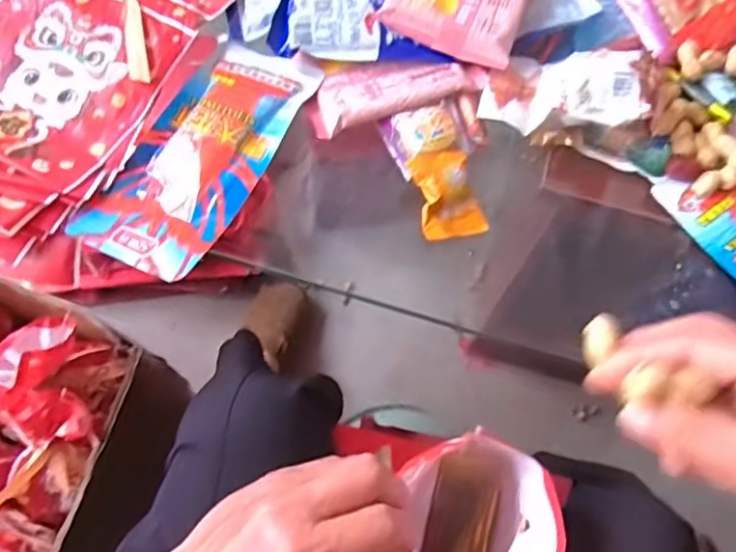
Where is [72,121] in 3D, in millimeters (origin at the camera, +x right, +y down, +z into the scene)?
(-219, -115, 429)

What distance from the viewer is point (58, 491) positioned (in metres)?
0.565

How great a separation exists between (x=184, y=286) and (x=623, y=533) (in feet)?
2.266

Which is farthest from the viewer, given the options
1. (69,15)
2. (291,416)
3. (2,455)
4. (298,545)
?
(2,455)

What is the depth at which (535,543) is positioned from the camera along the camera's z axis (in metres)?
0.351

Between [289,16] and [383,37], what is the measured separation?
74 mm

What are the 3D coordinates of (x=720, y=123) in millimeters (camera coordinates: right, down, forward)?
(265, -115, 431)

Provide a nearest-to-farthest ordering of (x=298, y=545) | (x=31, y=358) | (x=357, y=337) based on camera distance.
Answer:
(x=298, y=545) < (x=31, y=358) < (x=357, y=337)

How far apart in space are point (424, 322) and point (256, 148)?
53.7 cm

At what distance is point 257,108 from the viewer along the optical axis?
1.391ft

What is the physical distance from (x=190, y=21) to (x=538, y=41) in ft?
0.905

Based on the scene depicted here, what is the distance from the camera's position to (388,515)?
0.289 m

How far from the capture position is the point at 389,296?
0.902 metres

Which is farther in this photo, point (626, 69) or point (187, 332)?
point (187, 332)

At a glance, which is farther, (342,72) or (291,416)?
(342,72)

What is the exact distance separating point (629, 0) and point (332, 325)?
58.2 cm

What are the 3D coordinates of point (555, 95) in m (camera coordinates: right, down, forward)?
(0.135, -0.130, 0.413)

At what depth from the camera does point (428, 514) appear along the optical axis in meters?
0.423

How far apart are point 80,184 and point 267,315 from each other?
46.2 cm

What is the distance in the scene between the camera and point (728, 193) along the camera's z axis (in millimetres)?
410

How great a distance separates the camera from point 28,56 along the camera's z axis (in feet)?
1.432

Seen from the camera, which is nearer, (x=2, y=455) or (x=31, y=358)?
(x=31, y=358)

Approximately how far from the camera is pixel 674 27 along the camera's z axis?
18.19 inches
